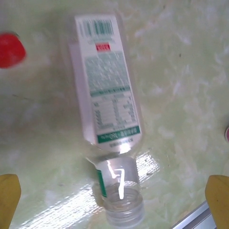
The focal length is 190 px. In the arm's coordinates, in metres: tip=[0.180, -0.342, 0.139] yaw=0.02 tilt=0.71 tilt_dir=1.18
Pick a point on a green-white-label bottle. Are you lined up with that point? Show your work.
Green-white-label bottle: at (108, 107)
Where the gripper would land if it went straight down: (77, 154)
Gap right in the image ~ 0.015 m
Gap up in the image ~ 0.043 m
Image right, in the arm's axes = (cos(yaw), sin(yaw)) = (cos(0.02), sin(0.02)) = (1.000, 0.020)
Image up, in the arm's axes = (-sin(yaw), cos(yaw)) = (-0.020, 1.000)
Move = gap right * image right + gap up * image up = 0.015 * (1.000, 0.020) + 0.043 * (-0.020, 1.000) = (0.014, 0.043) m
Target = tip + move = (0.180, -0.342) + (0.014, 0.043) = (0.194, -0.299) m
Distance to move = sqrt(0.014**2 + 0.043**2) = 0.045 m
Lined up (within 0.02 m)? 0.045 >= 0.02, so no
